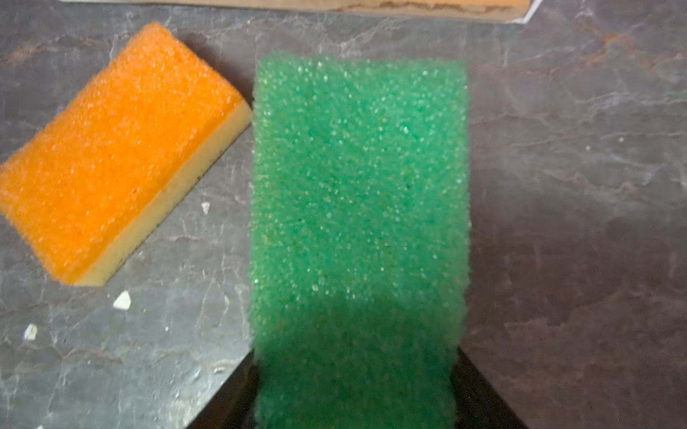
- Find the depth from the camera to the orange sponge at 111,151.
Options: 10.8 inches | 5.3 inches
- 5.3 inches
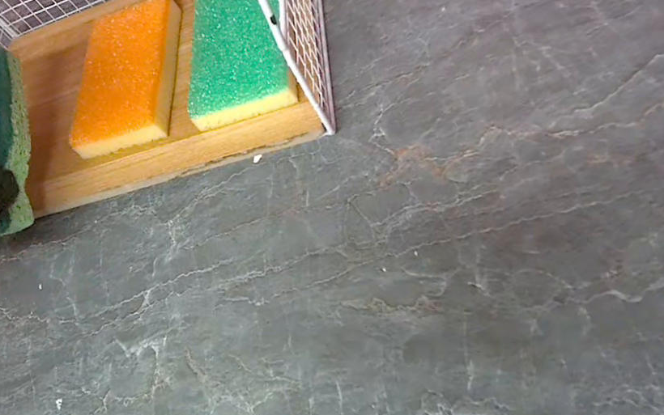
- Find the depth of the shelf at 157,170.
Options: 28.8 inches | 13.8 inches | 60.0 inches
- 13.8 inches
